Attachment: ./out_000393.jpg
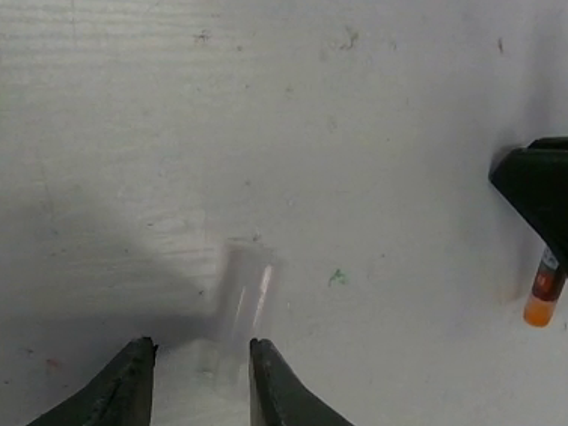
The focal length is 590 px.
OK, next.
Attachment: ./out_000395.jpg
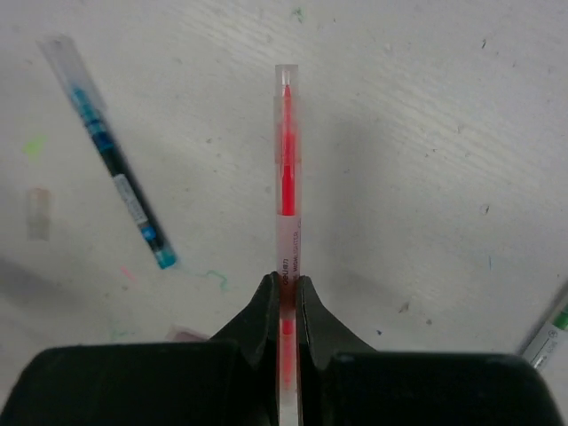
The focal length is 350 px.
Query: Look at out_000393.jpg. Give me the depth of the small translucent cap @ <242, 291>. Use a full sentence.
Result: From the lens, the small translucent cap @ <242, 291> is about 6.3in away.
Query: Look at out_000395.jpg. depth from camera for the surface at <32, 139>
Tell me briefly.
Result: The surface at <32, 139> sits 8.3in from the camera.
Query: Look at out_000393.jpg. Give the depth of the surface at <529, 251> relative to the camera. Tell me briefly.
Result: From the lens, the surface at <529, 251> is about 8.9in away.
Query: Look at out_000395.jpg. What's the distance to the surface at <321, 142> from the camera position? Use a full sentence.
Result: The range from the camera to the surface at <321, 142> is 6.9in.
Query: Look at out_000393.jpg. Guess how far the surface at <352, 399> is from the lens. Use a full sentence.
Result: Along the camera's viewing axis, the surface at <352, 399> is 7.7in out.
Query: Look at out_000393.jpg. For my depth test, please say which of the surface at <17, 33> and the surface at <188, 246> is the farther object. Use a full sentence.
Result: Of the pair the surface at <17, 33> and the surface at <188, 246>, the one farther out is the surface at <188, 246>.
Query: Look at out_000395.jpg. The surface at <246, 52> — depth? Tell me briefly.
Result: The surface at <246, 52> sits 6.9in from the camera.
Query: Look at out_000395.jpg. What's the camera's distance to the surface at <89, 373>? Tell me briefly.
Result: The surface at <89, 373> appears at a camera distance of 1.3in.
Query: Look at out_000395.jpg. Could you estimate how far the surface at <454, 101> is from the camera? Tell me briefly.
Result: The camera is separated from the surface at <454, 101> by 6.3in.
